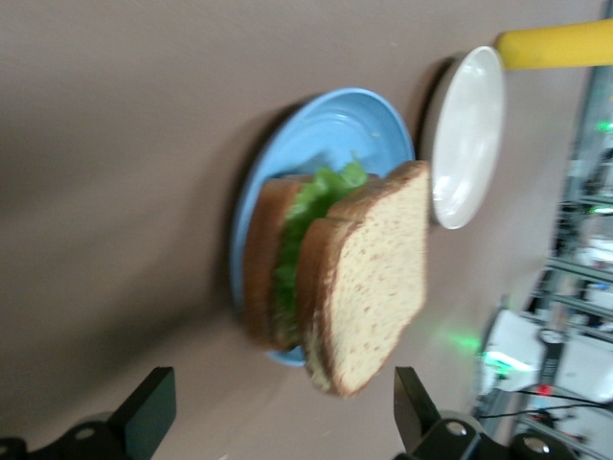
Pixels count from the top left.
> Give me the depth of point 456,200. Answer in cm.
about 46.6 cm
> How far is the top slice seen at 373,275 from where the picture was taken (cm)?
about 20.9 cm
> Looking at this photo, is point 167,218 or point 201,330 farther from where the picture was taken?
point 201,330
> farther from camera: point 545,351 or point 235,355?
point 545,351
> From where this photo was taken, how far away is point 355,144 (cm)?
about 28.4 cm
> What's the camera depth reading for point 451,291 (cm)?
about 57.3 cm
